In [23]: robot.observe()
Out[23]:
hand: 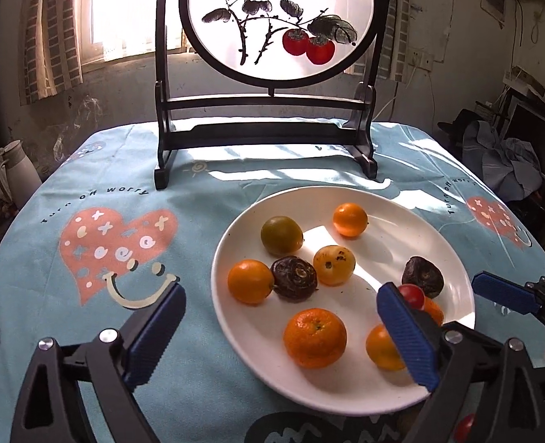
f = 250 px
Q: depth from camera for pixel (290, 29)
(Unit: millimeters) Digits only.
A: 289
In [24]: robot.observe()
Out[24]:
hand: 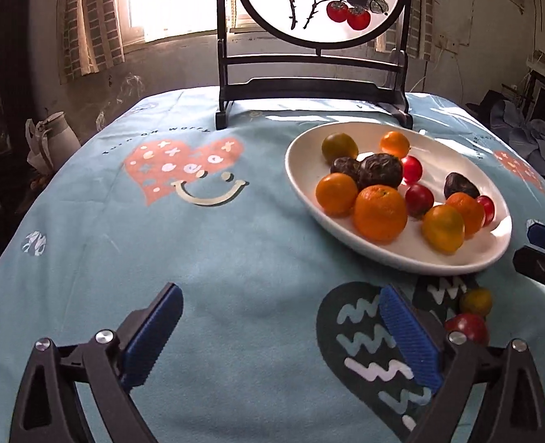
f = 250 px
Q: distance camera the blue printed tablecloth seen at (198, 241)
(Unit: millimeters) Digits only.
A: 204
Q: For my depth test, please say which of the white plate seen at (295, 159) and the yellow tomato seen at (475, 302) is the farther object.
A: white plate
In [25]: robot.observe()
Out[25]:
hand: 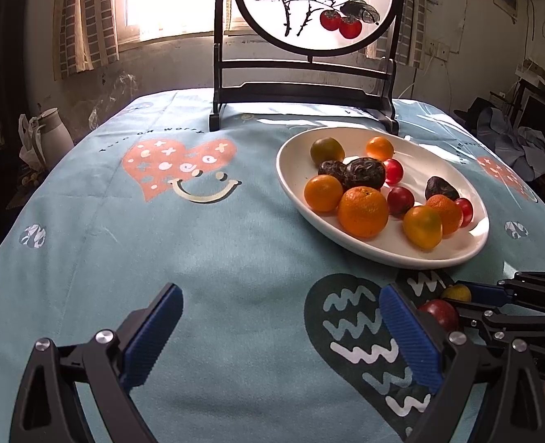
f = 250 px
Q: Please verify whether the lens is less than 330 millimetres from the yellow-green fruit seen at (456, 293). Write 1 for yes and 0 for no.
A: 1
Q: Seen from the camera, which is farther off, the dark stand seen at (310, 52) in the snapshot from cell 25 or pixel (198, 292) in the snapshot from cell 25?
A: dark stand seen at (310, 52) in the snapshot from cell 25
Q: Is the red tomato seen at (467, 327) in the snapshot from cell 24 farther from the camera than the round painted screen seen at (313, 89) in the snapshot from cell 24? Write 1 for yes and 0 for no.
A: 0
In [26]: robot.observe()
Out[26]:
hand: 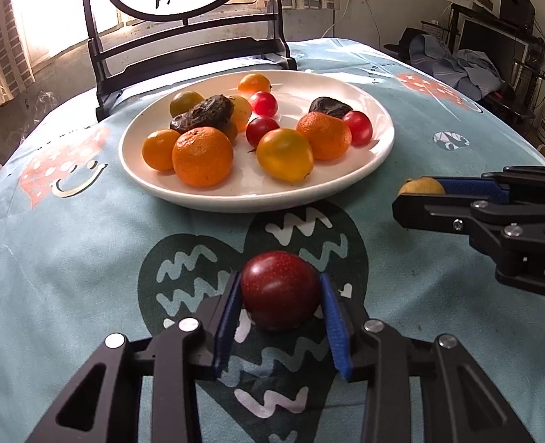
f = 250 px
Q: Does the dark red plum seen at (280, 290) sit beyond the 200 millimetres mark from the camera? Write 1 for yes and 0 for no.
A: 0
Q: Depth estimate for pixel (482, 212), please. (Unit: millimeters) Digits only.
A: 72
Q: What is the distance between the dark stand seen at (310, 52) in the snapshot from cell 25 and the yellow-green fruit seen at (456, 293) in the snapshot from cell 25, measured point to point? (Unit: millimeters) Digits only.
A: 440
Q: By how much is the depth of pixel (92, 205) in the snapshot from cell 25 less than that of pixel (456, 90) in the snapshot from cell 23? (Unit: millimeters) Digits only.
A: 718
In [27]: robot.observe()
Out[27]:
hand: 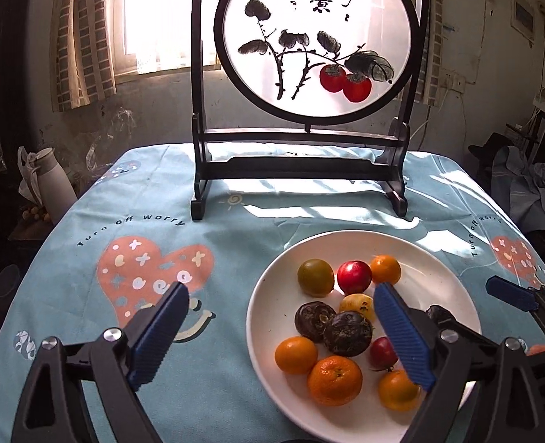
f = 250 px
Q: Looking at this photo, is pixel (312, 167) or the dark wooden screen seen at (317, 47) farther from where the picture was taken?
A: pixel (312, 167)
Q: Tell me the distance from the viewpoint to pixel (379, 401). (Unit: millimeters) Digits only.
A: 170
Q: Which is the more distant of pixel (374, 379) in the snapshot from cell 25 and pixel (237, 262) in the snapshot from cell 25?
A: pixel (237, 262) in the snapshot from cell 25
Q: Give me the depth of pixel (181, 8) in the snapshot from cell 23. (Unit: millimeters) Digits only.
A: 259
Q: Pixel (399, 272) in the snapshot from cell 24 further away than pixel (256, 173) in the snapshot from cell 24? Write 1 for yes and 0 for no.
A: 0
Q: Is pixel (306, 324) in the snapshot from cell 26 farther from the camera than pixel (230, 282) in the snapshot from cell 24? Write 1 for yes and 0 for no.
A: 0
